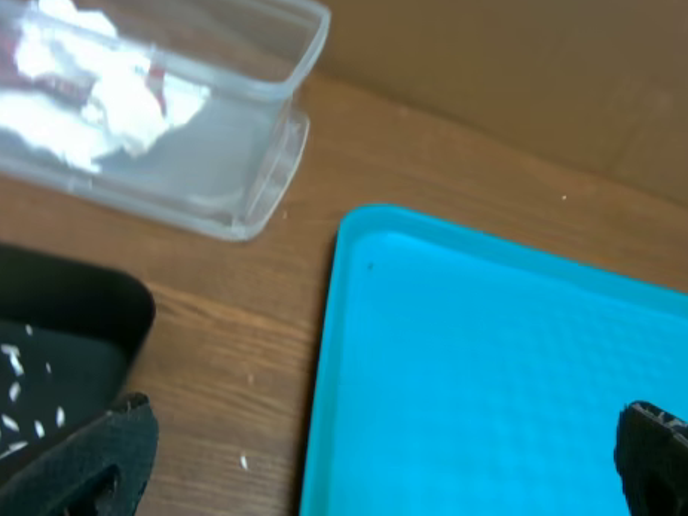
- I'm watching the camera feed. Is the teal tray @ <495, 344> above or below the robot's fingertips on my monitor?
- Above.
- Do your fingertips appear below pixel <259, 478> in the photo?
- No.
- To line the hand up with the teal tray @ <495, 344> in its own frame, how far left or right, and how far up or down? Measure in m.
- Right 0.07 metres; down 0.12 metres.
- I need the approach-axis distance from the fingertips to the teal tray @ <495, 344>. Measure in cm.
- 19 centimetres.
